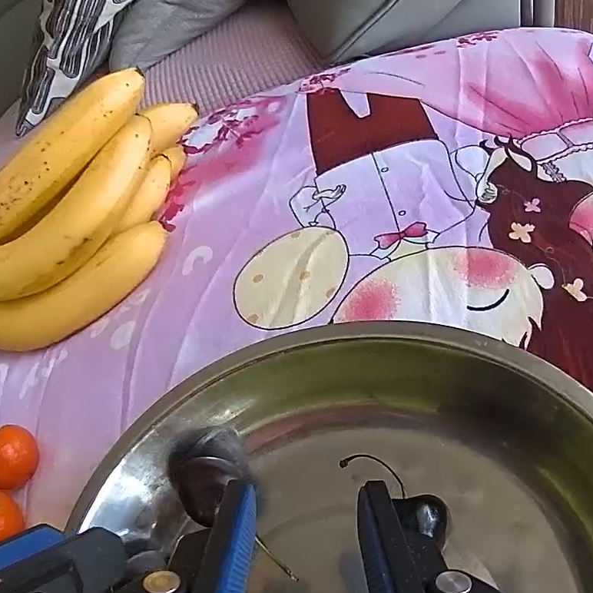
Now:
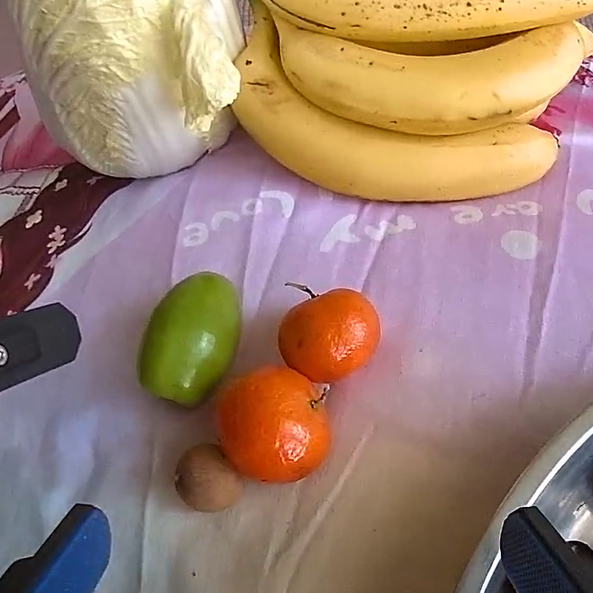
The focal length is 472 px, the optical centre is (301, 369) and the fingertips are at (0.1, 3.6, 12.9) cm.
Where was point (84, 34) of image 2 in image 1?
out of view
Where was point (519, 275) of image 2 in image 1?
[117, 362]
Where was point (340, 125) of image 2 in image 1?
[6, 307]
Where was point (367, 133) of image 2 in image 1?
[20, 304]
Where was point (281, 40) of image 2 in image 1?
out of view
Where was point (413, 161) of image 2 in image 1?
[48, 310]
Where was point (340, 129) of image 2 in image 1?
[6, 310]
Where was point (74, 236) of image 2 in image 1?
out of view
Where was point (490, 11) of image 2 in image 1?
[42, 176]
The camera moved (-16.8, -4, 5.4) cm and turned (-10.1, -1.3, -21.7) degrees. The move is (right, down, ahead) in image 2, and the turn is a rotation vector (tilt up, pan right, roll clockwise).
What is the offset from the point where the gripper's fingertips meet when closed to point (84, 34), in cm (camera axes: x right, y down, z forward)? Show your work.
Same point in image 1: out of view, so can't triangulate
Depth by eye ≈ 13.6 cm
Right of the camera ≈ -8.5 cm
Down from the camera ≈ -13.1 cm
From the fingertips = (right, down, depth) − fingertips = (-8.5, -13.1, 13.6) − (0.1, 3.6, 12.9) = (-8.6, -16.7, 0.7) cm
Between the fingers? no
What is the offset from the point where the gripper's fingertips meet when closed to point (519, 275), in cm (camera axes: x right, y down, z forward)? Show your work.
Same point in image 1: (117, 362)
Lens distortion: too large to triangulate
Depth by eye ≈ 18.1 cm
Right of the camera ≈ 9.2 cm
Down from the camera ≈ -4.0 cm
From the fingertips = (right, down, depth) − fingertips = (9.2, -4.0, 18.1) − (0.1, 3.6, 12.9) = (9.1, -7.6, 5.2) cm
Between the fingers? no
